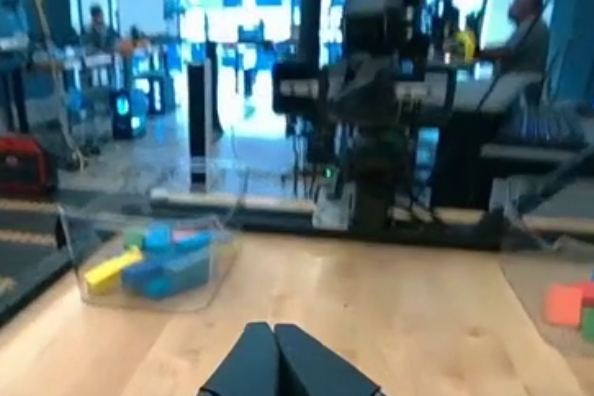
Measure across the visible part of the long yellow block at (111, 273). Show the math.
Physical span ≈ 7.2 cm
Edges: (88, 288), (143, 255)
Apparent span = √((143 − 88)² + (288 − 255)²) = 64 px
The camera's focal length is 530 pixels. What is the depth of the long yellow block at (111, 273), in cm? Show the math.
Distance from the camera = focal length × physical span ÷ apparent span = 530 × 7.2 ÷ 64 = 59.6 cm
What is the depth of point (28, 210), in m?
3.62
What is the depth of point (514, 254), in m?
0.63
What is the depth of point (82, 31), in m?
4.50
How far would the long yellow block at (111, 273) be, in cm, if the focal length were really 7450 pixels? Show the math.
Distance from the camera = focal length × physical span ÷ apparent span = 7450 × 7.2 ÷ 64 = 838.1 cm
